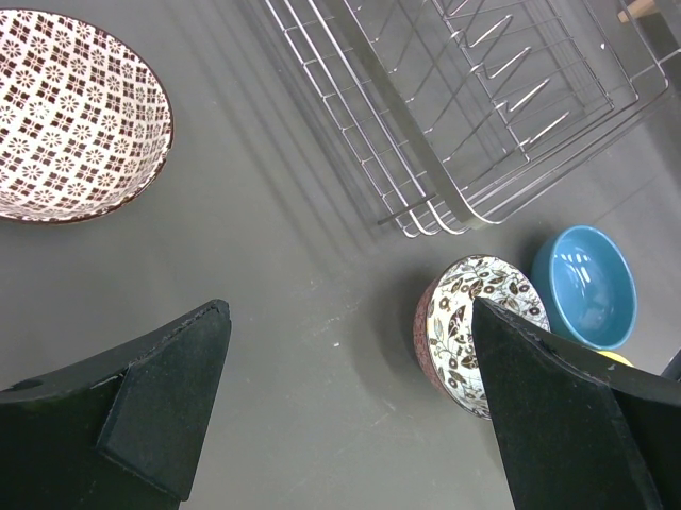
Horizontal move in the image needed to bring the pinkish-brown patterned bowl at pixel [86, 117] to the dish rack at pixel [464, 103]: right.
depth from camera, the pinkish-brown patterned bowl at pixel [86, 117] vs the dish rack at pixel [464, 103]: closer
